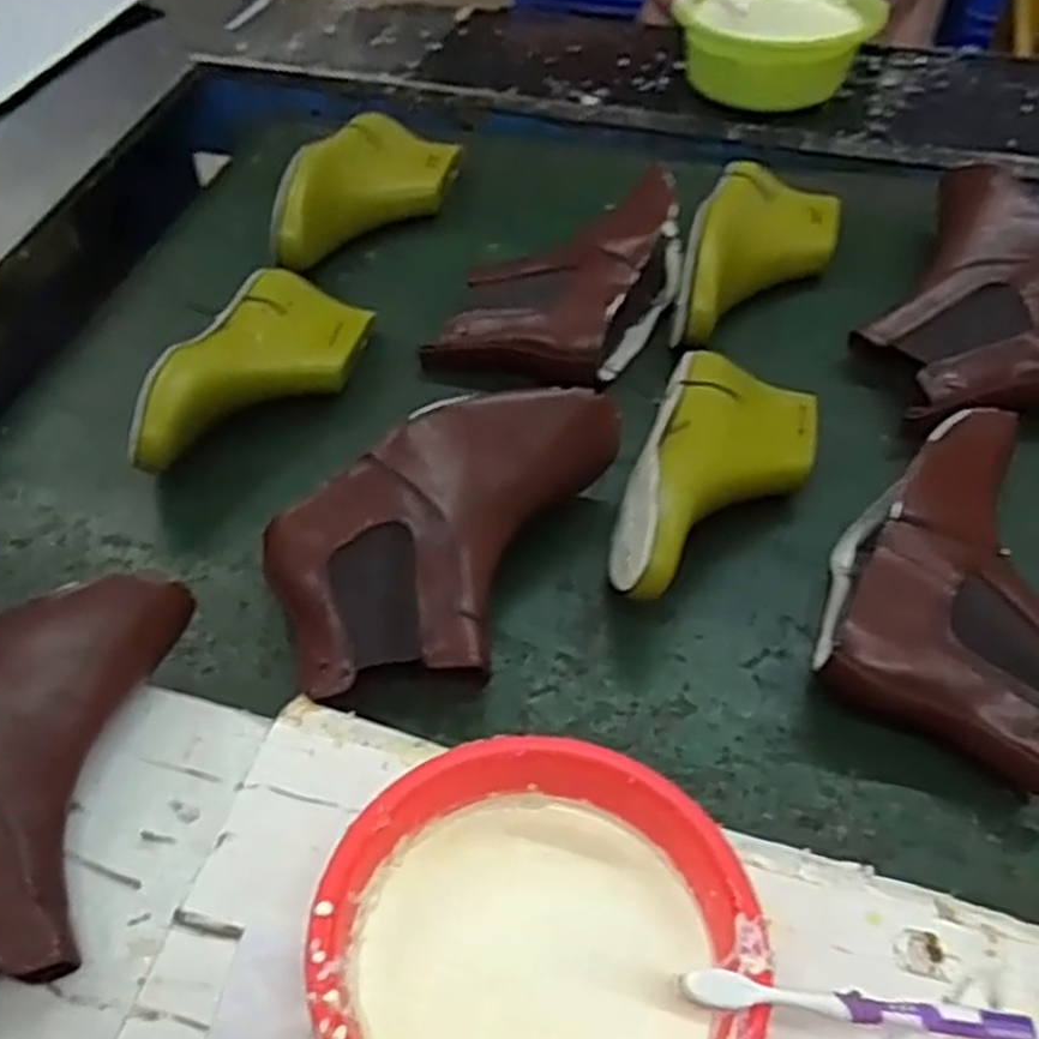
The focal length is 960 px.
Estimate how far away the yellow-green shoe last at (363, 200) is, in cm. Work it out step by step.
Endpoints: (270, 231), (460, 146)
Physical size ≈ 19.3 cm
Size in pixels = √((460 - 270)² + (231 - 146)²) = 208 px
Depth = focal length · physical size / size in pixels = 960 · 19.3 / 208 = 89.1 cm
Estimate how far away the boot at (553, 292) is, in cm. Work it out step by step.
Endpoints: (423, 365), (678, 213)
Physical size ≈ 24.9 cm
Size in pixels = √((678 - 423)² + (365 - 213)²) = 297 px
Depth = focal length · physical size / size in pixels = 960 · 24.9 / 297 = 80.5 cm
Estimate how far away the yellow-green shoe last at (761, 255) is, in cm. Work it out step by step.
Endpoints: (670, 347), (840, 201)
Physical size ≈ 18.5 cm
Size in pixels = √((840 - 670)² + (347 - 201)²) = 224 px
Depth = focal length · physical size / size in pixels = 960 · 18.5 / 224 = 79.3 cm
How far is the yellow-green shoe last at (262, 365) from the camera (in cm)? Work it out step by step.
Endpoints: (130, 428), (374, 315)
Physical size ≈ 20.8 cm
Size in pixels = √((374 - 130)² + (428 - 315)²) = 269 px
Depth = focal length · physical size / size in pixels = 960 · 20.8 / 269 = 74.2 cm
